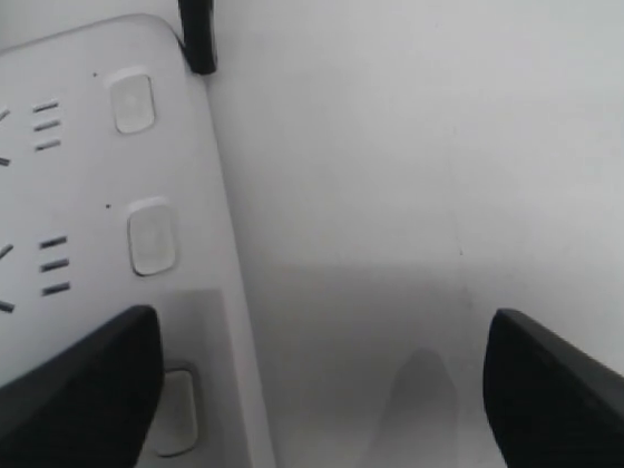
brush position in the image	not found
